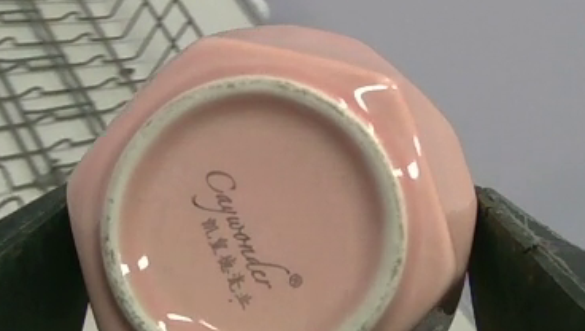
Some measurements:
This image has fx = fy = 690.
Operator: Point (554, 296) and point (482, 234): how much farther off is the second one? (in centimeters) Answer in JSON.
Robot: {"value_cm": 3.4}
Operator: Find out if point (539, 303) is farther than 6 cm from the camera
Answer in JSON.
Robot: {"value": true}
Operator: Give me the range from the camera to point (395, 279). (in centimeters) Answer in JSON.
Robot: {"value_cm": 9.8}
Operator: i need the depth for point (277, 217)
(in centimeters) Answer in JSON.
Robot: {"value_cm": 10.3}
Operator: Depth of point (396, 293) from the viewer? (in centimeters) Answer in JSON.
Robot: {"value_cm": 10.0}
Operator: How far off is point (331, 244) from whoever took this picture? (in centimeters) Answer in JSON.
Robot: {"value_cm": 10.2}
